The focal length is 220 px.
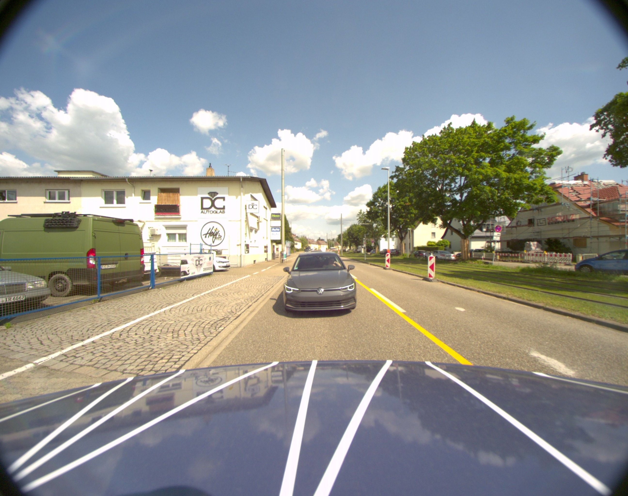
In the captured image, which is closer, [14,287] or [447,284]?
[14,287]

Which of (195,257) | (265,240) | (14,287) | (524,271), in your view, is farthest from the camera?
(265,240)

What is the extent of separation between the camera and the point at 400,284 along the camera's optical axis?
9.83m

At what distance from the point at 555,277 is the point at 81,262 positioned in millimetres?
21082

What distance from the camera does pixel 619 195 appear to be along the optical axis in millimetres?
23106

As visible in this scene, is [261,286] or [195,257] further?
[195,257]

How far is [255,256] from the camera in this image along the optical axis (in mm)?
21079

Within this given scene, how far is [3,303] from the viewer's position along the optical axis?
14.8ft

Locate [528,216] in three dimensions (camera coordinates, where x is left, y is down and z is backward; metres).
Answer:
(-29.31, -4.67, -30.30)

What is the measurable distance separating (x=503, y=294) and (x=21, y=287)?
42.6 feet

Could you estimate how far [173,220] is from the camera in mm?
17896

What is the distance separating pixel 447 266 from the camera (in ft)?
66.6

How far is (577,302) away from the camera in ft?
21.5

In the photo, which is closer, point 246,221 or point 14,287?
point 14,287

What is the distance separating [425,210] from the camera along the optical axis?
81.2 ft

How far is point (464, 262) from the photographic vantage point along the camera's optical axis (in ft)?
72.1

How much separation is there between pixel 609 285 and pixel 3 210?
39.4m

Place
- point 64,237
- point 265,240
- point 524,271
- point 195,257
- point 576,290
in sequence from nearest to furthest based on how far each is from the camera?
1. point 64,237
2. point 576,290
3. point 195,257
4. point 524,271
5. point 265,240

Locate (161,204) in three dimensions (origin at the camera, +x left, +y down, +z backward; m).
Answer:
(12.33, -3.69, -17.66)

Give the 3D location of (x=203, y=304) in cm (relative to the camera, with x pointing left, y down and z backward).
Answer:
(335, 161, -663)

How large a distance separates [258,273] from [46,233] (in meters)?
9.65

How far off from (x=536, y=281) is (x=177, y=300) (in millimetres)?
15748

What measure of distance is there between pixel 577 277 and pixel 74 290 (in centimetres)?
2163
